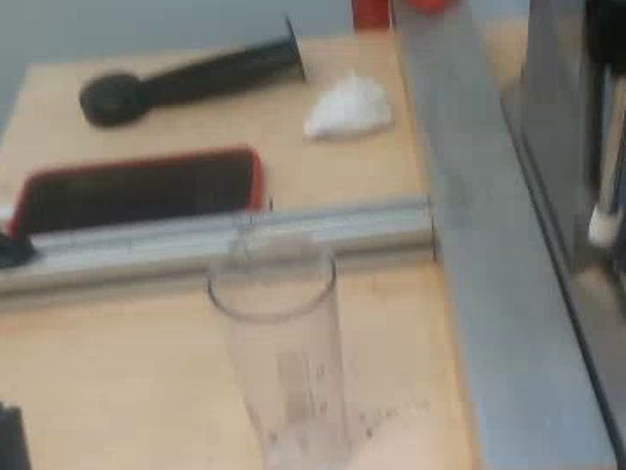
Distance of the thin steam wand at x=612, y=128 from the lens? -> ~17.0 in.
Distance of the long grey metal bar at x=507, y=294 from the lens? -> ~19.0 in.
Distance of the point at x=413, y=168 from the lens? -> ~25.5 in.
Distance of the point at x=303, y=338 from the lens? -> ~16.4 in.
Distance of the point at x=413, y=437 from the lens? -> ~19.3 in.
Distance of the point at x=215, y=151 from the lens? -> ~26.0 in.
